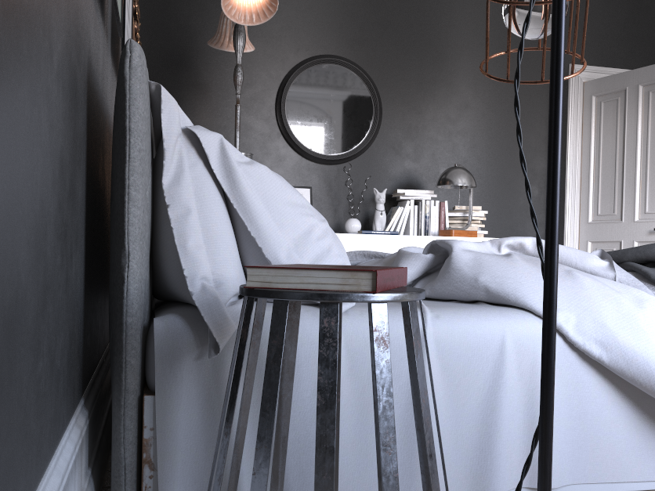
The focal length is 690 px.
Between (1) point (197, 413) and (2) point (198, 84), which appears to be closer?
(1) point (197, 413)

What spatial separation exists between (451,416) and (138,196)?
3.59 ft

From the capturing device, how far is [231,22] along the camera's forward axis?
14.9 ft

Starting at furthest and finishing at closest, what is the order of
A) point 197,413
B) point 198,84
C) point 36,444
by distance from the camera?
point 198,84 > point 197,413 > point 36,444

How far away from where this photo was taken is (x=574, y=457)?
214 centimetres

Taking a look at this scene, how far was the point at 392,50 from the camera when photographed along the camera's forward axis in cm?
606

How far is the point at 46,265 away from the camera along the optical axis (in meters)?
1.26

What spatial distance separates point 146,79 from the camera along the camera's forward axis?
1.88m

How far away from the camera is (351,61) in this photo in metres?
5.94

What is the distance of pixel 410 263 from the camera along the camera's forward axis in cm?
248

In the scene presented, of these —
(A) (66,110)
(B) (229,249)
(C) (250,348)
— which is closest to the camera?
(A) (66,110)

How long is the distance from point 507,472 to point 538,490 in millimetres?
1514

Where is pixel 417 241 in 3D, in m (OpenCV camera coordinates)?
(0.71, -0.03, 5.42)

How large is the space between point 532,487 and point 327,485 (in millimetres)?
1078

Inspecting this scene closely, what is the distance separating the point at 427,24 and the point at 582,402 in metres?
4.68

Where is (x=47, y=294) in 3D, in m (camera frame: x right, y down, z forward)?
(-0.51, 0.09, 1.27)

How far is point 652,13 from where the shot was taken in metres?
6.69

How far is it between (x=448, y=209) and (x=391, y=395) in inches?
197

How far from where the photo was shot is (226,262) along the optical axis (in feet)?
6.48

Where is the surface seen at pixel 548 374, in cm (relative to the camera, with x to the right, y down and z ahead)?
(21, 12, 66)

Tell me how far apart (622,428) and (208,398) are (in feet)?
4.27

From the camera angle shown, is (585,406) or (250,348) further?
(585,406)

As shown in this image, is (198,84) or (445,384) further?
(198,84)
